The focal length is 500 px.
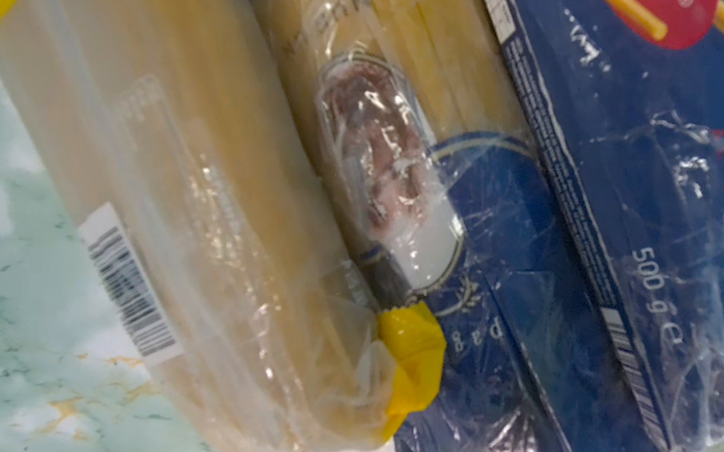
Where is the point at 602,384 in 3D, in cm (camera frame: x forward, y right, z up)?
(11.6, 6.1, -3.8)

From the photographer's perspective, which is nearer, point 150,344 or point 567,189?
point 567,189

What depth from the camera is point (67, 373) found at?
0.199m

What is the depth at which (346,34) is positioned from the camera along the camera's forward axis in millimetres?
121

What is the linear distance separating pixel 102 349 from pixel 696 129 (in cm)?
19.2

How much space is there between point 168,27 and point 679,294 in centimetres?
12.1

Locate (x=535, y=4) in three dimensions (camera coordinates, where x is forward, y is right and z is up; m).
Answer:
(0.104, 0.038, 0.046)

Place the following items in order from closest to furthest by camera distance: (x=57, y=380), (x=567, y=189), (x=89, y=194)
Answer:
(x=567, y=189), (x=89, y=194), (x=57, y=380)

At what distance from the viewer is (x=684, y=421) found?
104 mm

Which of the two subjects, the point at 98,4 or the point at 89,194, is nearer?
the point at 98,4

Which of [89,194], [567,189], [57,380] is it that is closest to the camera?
[567,189]

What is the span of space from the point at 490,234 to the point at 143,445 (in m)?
0.146

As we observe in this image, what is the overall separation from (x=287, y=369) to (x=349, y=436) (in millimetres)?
20

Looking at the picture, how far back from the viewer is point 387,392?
0.119 meters

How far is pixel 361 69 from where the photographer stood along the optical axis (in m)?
0.121

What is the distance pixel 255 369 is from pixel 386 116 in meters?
0.060

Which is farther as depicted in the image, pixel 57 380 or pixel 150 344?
pixel 57 380

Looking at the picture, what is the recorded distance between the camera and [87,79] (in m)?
0.125

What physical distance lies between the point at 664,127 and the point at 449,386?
7.5cm

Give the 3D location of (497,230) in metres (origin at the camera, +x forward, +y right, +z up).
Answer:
(0.115, 0.033, -0.001)

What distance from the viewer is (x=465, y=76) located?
118mm

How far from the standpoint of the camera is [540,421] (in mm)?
110

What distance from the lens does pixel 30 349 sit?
0.661 feet
